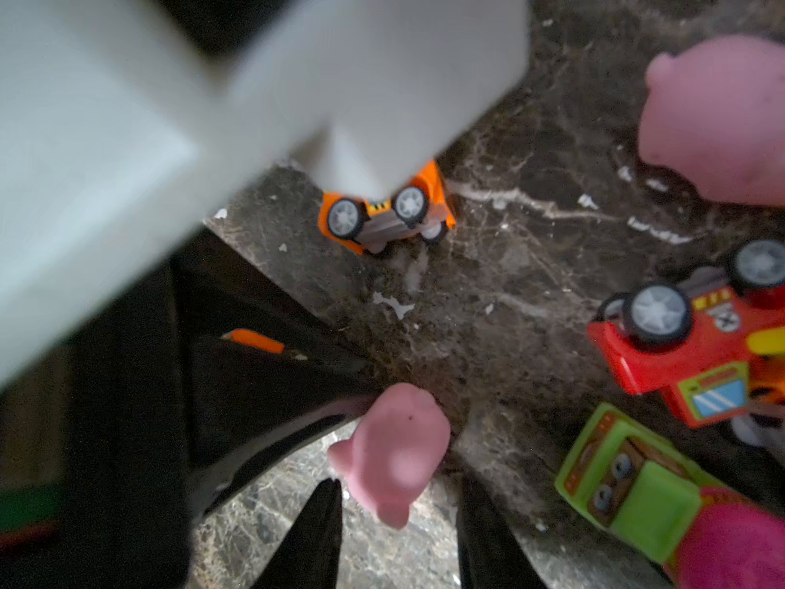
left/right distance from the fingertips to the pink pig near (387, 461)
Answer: Left: 0.003 m.
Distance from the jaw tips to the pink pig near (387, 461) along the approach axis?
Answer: 0.010 m.
